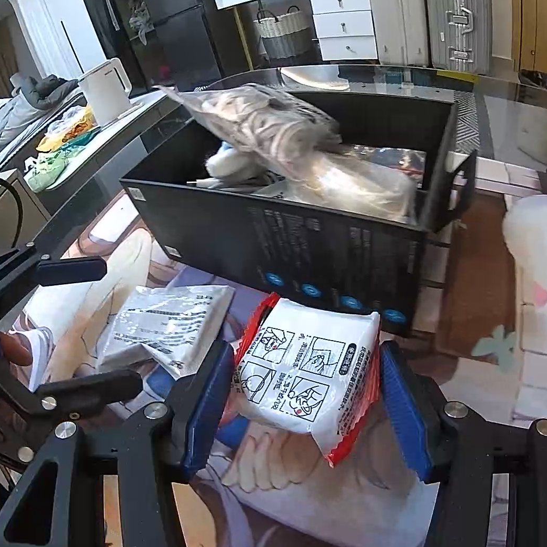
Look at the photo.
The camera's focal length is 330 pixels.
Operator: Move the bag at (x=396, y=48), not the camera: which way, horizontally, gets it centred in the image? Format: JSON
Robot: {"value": "left"}
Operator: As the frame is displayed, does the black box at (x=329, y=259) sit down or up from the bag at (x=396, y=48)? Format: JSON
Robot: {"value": "down"}
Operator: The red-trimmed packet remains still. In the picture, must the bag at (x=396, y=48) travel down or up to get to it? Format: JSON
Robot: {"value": "down"}
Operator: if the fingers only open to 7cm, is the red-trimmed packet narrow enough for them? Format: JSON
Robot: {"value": true}
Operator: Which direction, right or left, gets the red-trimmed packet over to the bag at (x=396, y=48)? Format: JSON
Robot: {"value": "right"}
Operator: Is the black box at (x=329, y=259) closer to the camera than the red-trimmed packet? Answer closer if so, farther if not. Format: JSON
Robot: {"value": "farther"}
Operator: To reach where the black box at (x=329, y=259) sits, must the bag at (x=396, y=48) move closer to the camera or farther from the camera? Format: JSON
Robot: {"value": "closer"}
